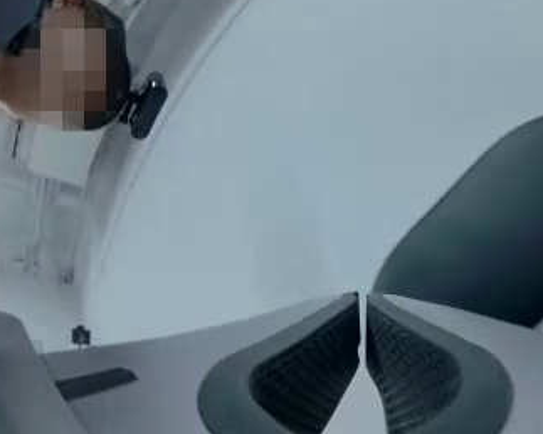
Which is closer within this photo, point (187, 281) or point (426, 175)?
point (426, 175)

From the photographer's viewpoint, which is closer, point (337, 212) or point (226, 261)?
point (337, 212)

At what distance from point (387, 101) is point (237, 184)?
40.4 cm

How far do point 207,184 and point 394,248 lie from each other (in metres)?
0.575

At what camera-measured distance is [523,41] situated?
18.7 cm

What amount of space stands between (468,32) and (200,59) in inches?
44.01

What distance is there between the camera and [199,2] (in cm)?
137.3

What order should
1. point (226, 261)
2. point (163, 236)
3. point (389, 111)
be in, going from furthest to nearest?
point (163, 236) → point (226, 261) → point (389, 111)

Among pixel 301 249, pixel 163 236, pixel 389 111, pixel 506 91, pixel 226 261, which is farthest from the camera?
pixel 163 236

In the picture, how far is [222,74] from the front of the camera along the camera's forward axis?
85.5 centimetres

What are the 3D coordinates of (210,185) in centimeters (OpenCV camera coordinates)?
(-17.1, -8.4, 74.2)

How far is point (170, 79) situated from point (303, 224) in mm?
1313

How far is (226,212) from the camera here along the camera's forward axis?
2.166 feet

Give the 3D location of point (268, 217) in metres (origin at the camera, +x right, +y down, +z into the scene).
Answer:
(-0.007, 0.002, 0.539)

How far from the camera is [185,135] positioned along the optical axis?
96.5cm

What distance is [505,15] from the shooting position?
0.203m

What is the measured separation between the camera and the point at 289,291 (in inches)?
18.48

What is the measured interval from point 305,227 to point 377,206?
5.72 inches

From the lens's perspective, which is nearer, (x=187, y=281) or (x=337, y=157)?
(x=337, y=157)

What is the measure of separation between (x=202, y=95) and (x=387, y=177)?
2.754 ft

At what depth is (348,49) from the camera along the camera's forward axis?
44.4 cm

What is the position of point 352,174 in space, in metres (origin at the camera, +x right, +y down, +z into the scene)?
(0.130, -0.069, 0.399)

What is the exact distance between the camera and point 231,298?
23.63 inches
